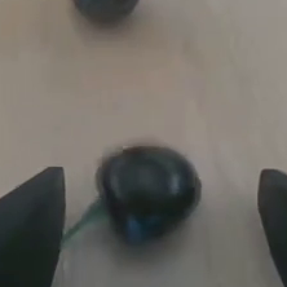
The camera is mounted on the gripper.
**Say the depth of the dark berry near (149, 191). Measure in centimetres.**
9.4 centimetres

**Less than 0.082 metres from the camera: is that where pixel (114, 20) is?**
no

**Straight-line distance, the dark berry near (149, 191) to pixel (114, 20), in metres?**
0.076 metres

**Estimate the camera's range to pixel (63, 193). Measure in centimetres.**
11.0 centimetres

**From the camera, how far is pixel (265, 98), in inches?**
5.2 inches

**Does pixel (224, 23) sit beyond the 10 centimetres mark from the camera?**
yes

